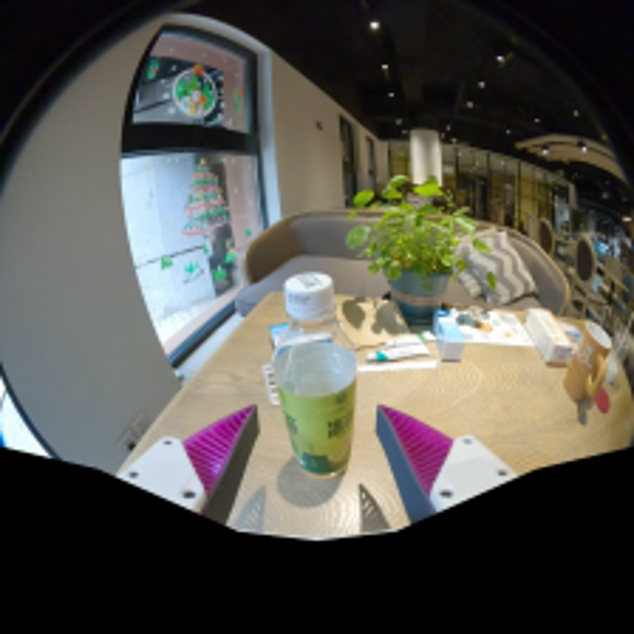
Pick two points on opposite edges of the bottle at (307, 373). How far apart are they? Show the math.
Physical size ≈ 5.5 cm
Edge pixels: (275, 373), (355, 373)
Apparent size = 355 - 275 = 80 px
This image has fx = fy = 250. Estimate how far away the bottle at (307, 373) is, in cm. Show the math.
Depth = focal length × physical size / apparent size = 250 × 5.5 / 80 = 17.2 cm
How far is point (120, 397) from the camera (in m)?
0.54
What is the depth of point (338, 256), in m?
1.52
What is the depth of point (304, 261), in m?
1.47
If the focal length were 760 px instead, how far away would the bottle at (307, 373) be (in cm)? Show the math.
Depth = focal length × physical size / apparent size = 760 × 5.5 / 80 = 52.2 cm
